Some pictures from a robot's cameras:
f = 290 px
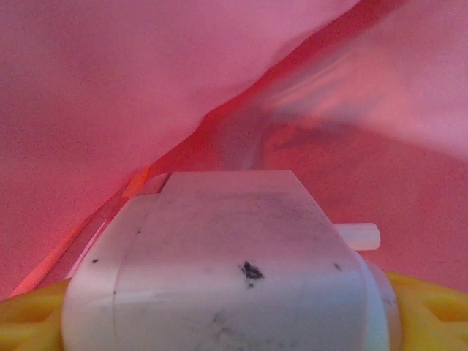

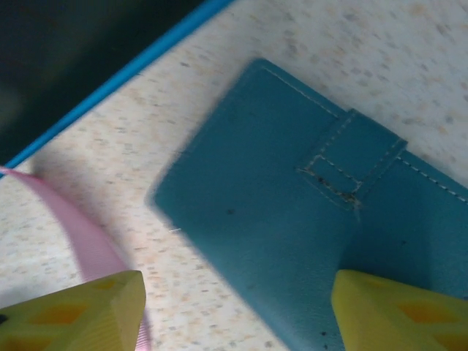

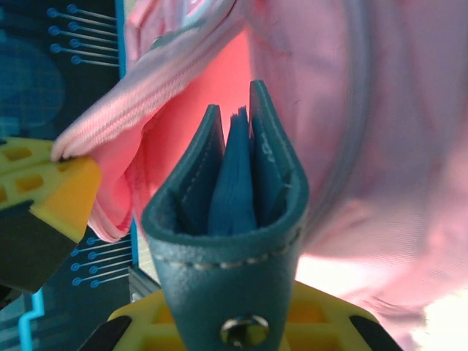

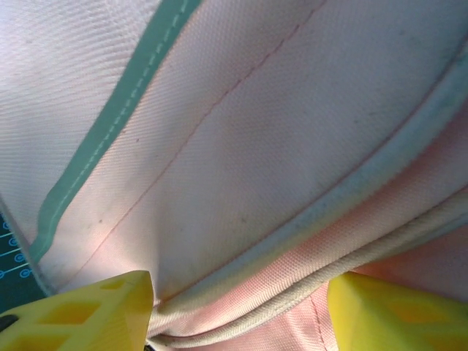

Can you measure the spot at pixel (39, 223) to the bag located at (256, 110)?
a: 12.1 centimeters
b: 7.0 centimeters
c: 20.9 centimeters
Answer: a
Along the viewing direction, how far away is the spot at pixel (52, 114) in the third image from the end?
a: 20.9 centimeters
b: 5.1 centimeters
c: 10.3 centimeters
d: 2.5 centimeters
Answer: a
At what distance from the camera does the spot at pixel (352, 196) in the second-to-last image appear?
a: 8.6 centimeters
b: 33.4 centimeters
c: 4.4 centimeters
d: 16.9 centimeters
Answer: d
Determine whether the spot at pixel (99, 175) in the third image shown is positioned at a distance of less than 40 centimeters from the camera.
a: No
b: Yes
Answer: b
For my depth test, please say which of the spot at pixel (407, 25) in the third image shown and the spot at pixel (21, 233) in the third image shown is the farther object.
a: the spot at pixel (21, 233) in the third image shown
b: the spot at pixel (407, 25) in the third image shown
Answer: b
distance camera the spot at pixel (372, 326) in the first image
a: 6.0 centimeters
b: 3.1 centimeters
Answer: a
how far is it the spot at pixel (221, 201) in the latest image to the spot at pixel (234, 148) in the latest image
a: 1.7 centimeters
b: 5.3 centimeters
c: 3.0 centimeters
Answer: a
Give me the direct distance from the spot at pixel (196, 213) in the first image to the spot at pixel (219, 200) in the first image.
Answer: 1.0 centimeters.
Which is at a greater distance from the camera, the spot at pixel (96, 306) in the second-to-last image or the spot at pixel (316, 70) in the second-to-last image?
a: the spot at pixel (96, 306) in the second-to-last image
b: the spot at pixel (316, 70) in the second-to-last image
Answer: a
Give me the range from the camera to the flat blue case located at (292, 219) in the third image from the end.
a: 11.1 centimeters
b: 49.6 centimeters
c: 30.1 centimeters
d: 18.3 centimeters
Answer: a
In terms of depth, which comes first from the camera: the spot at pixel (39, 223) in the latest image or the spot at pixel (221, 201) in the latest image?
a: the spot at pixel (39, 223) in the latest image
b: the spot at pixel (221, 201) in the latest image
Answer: b
